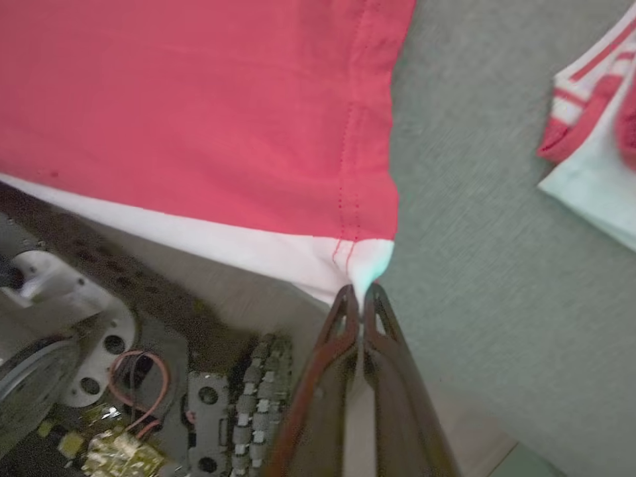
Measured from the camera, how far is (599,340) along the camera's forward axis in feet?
0.59

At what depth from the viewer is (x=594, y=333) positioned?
17.8cm

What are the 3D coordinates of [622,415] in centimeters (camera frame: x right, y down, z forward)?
(20.0, 11.8, 18.8)

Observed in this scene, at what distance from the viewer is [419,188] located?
17.0cm

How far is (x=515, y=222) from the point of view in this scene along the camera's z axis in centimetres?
16.8

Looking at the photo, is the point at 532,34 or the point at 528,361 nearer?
the point at 532,34

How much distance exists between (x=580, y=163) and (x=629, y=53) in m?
0.06

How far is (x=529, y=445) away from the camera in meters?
0.20

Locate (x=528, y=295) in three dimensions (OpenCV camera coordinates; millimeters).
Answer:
(122, 33, 177)

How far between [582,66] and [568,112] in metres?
0.02

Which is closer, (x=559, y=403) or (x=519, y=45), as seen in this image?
(x=519, y=45)

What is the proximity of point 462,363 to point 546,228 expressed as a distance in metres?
0.09

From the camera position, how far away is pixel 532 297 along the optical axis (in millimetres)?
177

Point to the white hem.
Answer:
(303, 262)

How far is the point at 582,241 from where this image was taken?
0.545ft

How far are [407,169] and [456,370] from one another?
0.13m

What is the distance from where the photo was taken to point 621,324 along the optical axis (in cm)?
17.5

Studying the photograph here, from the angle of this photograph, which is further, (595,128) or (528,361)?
(528,361)
